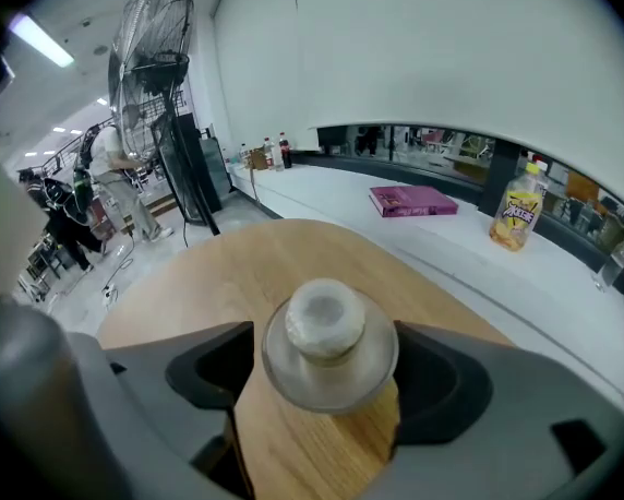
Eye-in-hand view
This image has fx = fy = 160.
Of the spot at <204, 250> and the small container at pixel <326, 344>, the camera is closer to the small container at pixel <326, 344>.
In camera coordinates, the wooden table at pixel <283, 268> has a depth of 222 millimetres.
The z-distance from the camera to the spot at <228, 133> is 1802 millimetres.
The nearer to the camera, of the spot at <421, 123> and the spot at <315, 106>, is the spot at <421, 123>.
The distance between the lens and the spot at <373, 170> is 717 millimetres.
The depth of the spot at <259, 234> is 300 millimetres.
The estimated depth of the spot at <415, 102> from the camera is 338 millimetres.
